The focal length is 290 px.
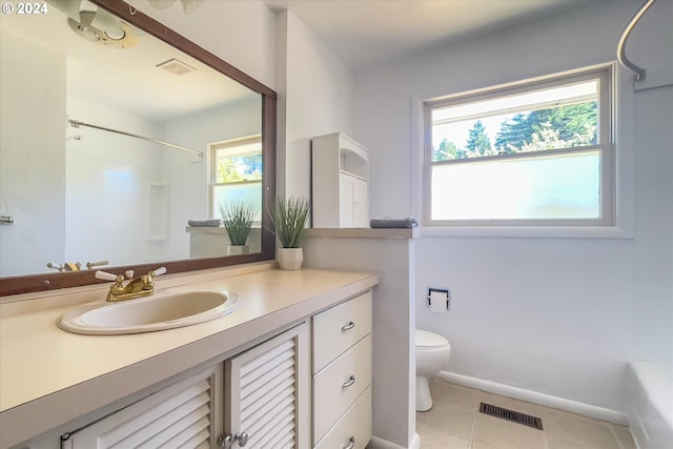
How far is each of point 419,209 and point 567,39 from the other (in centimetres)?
135

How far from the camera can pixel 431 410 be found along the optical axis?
169cm

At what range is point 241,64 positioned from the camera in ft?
5.06

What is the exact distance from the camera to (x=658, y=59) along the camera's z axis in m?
1.55

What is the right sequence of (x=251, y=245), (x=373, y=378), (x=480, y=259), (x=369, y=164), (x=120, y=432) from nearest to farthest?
(x=120, y=432), (x=373, y=378), (x=251, y=245), (x=480, y=259), (x=369, y=164)

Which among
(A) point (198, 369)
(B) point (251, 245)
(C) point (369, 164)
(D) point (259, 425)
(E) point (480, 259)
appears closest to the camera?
(A) point (198, 369)

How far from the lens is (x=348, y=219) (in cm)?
203

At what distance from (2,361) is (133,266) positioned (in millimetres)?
609

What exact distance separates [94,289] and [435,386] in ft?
6.50

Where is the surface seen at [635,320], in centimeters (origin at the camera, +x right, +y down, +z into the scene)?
(162, 52, 156)

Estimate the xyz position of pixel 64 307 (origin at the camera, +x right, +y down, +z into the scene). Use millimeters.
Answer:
(-806, 246, 855)

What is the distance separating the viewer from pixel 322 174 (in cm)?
195

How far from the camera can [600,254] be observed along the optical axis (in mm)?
1647

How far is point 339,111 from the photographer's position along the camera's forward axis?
2291 mm

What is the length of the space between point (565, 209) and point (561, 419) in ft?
3.96

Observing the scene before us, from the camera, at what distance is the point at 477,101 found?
6.80ft

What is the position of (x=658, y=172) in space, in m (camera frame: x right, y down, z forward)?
(1.71, -0.27, 1.53)

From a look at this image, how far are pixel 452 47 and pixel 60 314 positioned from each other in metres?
2.54

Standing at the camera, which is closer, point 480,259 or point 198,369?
point 198,369

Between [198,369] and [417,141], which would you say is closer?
[198,369]

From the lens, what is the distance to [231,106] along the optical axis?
152 centimetres

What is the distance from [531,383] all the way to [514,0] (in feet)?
7.45

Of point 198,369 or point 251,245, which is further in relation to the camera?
point 251,245
